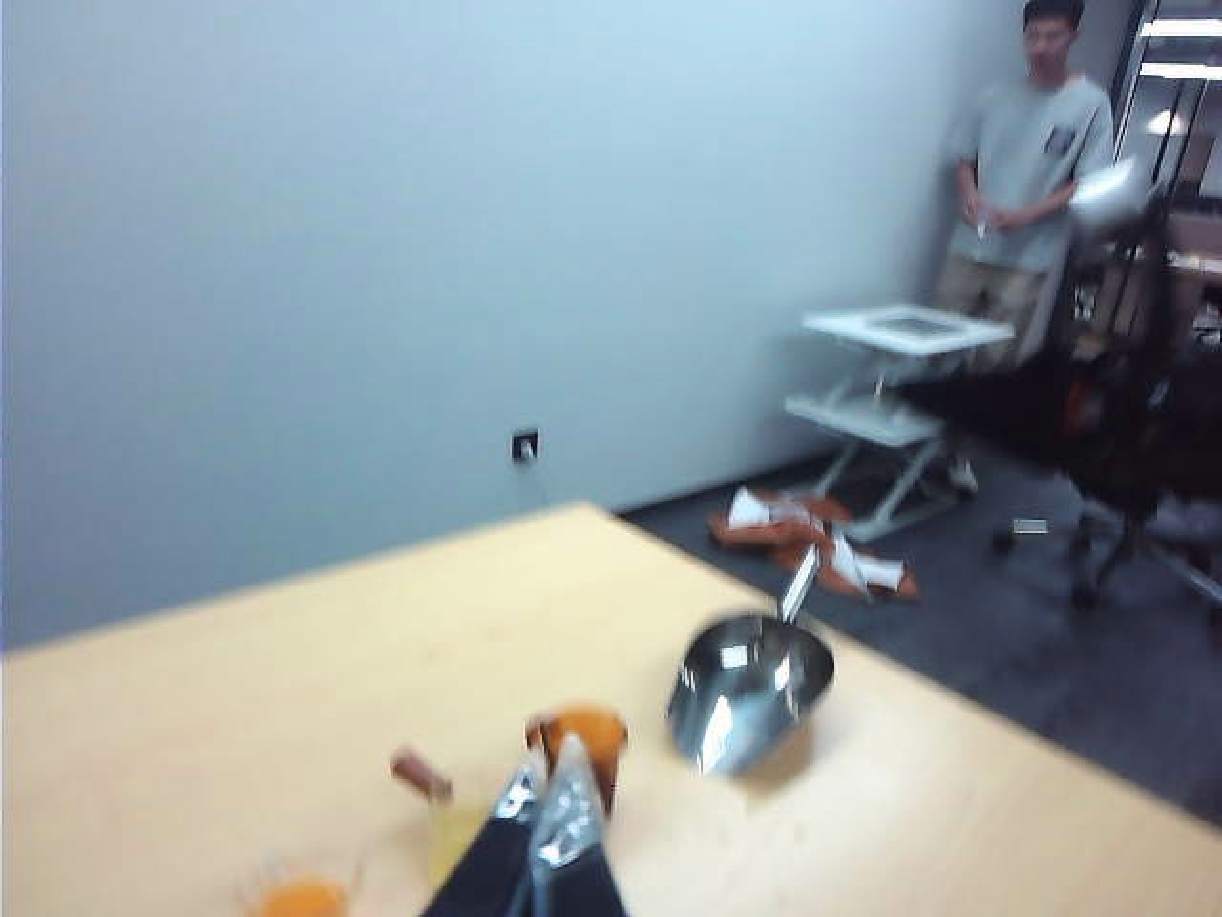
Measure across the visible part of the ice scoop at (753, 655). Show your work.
True span ~ 11.3 cm
Edge pixels: (722, 617), (805, 717)
Apparent span = sqrt((805 - 722)**2 + (717 - 617)**2) = 130 px
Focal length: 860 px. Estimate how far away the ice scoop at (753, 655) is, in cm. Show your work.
Distance from the camera = focal length * true span / apparent span = 860 * 11.3 / 130 = 74.8 cm
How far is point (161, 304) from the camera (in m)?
1.678
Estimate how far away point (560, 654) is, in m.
0.781
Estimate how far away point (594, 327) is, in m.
2.434
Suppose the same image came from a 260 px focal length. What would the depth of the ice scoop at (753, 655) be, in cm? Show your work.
Distance from the camera = focal length * true span / apparent span = 260 * 11.3 / 130 = 22.6 cm
